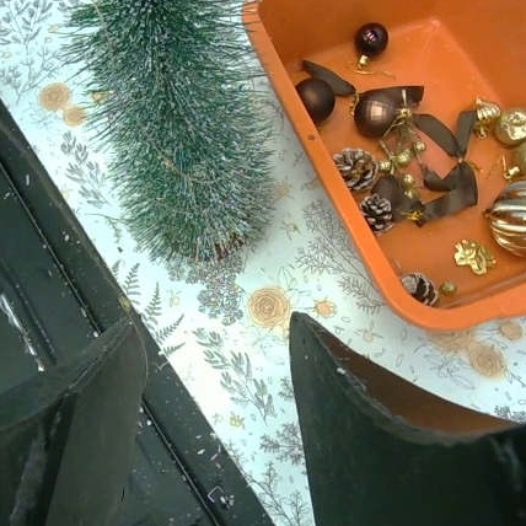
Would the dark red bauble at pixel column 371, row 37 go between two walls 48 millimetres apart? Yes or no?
yes
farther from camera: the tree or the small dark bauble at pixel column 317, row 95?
the small dark bauble
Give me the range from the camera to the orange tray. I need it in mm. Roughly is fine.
507 millimetres
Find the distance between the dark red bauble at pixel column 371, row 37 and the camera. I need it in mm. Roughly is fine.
526 millimetres
